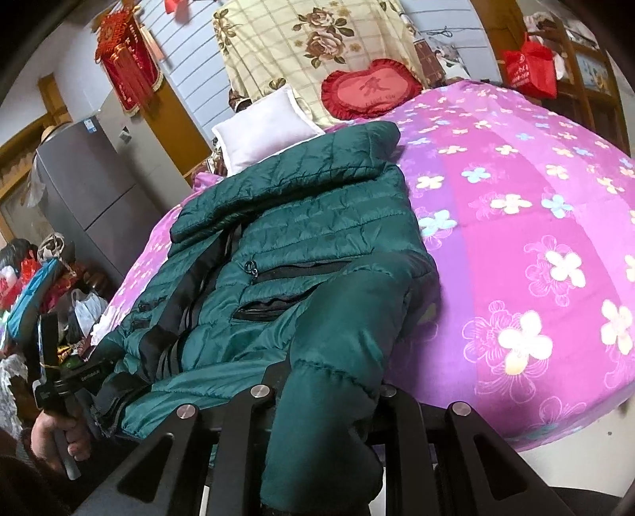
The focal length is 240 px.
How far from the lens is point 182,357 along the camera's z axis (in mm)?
188

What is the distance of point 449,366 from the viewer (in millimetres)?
117

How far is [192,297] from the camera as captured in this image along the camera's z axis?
0.251m

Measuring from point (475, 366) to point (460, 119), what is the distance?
21.37 inches

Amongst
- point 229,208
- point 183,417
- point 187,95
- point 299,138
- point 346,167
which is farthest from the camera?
point 187,95

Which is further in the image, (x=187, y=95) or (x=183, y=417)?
(x=187, y=95)

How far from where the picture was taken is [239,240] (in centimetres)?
29.7

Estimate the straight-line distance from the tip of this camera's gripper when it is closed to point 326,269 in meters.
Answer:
0.076

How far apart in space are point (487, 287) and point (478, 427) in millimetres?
111

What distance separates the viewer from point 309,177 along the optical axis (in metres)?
0.280

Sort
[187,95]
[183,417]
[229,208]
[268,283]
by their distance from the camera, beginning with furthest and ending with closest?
1. [187,95]
2. [229,208]
3. [268,283]
4. [183,417]

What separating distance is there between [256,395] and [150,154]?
2065 mm

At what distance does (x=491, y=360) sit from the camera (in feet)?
0.348

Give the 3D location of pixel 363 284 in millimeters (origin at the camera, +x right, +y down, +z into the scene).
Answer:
(20, 2, 109)

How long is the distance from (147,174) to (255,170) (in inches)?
73.14

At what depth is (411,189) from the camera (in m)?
0.260

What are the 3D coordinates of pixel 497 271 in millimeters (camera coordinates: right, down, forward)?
(125, -7, 140)

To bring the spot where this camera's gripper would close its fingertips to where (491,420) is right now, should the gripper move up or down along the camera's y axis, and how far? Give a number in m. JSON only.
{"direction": "down", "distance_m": 0.033}

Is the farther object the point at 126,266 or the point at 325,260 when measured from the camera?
the point at 126,266

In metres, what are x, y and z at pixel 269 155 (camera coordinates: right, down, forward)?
(-0.199, -0.494, 0.864)

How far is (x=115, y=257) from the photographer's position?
43.37 inches

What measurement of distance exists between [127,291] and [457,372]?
833 mm

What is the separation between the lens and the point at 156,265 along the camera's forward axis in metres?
0.589

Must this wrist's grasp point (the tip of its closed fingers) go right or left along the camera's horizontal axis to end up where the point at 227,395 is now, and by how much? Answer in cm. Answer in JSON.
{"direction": "left", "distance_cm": 6.0}

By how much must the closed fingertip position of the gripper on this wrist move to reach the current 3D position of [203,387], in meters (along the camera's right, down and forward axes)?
(-0.080, 0.035, 0.013)

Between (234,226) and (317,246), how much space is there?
181 mm

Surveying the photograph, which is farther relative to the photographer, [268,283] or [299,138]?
[299,138]
